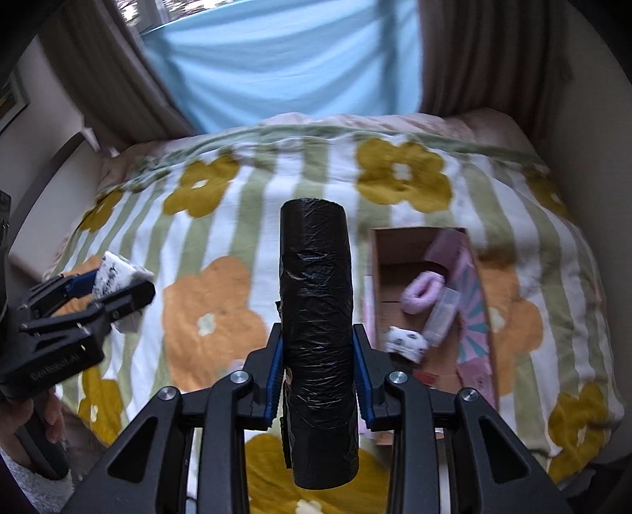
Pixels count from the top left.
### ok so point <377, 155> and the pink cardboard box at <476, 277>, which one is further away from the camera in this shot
point <377, 155>

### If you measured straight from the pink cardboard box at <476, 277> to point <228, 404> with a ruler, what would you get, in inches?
14.7 in

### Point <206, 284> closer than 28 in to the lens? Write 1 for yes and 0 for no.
1

